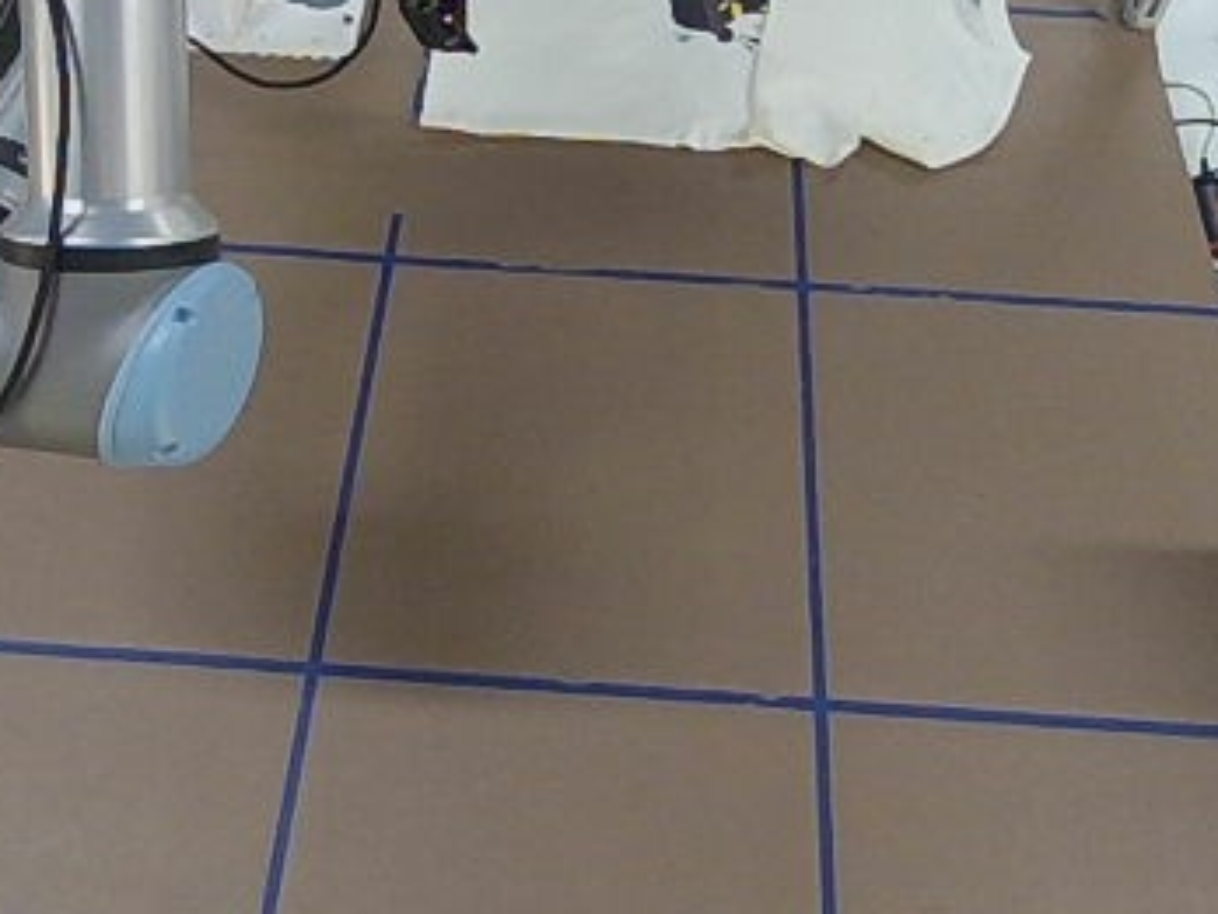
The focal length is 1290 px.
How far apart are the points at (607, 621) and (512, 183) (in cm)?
47.0
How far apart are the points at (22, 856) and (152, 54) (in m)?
0.621
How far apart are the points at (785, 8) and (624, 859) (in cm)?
91.8
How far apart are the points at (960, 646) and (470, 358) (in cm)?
48.6
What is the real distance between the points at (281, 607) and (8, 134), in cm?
44.3
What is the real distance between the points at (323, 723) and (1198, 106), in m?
1.193
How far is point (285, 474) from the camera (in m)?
1.117
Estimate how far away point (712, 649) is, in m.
1.032
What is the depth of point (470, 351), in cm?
119.2
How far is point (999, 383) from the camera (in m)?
1.178
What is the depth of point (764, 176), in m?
1.318
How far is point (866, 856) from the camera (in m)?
0.941
